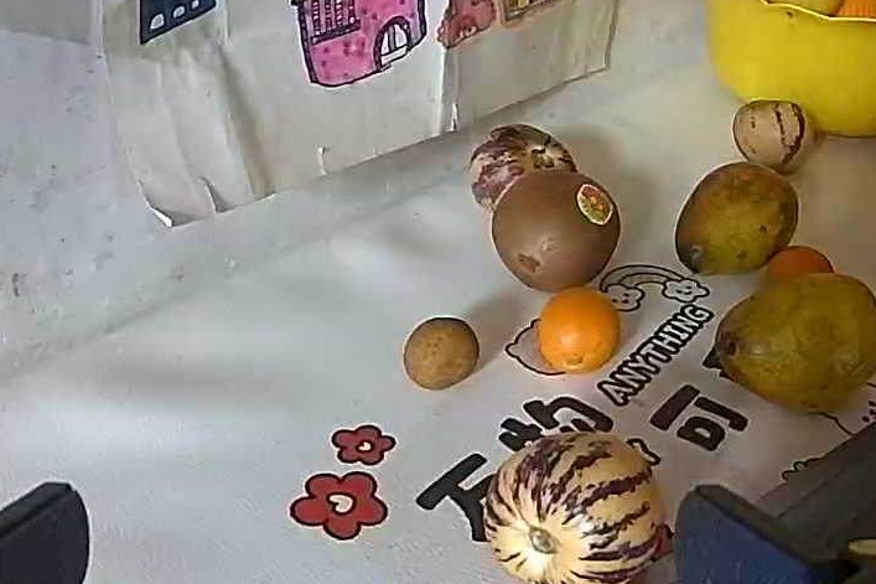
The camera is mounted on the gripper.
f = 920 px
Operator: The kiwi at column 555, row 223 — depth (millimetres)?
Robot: 392
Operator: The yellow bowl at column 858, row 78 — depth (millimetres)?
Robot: 528
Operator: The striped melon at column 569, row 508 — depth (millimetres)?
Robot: 245
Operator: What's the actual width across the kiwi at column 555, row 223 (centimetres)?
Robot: 5.5
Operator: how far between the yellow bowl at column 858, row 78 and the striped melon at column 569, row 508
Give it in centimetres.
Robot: 42.6
